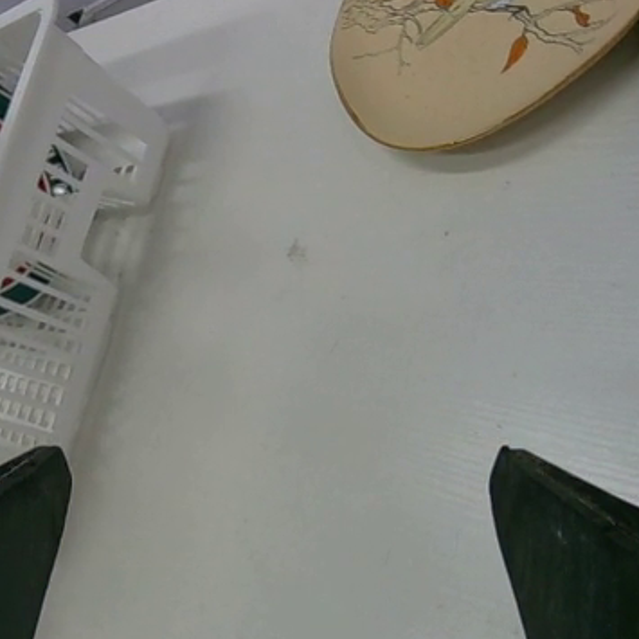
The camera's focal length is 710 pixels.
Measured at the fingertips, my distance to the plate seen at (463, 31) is 34.7cm.
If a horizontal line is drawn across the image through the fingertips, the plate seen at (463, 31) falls above it.
